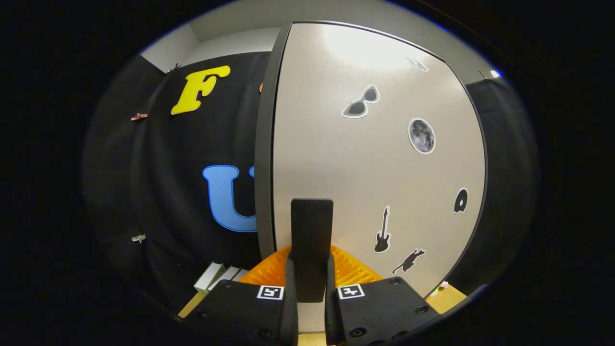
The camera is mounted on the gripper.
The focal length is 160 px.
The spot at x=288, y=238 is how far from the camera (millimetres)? The camera is 138 millimetres from the spot at x=288, y=238.
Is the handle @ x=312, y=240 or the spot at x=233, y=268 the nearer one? The handle @ x=312, y=240 is in front.
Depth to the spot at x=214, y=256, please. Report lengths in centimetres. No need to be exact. Close to 54 centimetres.
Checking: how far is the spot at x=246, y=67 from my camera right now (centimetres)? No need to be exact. Approximately 52 centimetres.
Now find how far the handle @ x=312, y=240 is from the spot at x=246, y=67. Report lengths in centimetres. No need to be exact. Just about 84 centimetres.
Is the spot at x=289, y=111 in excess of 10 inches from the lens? No.
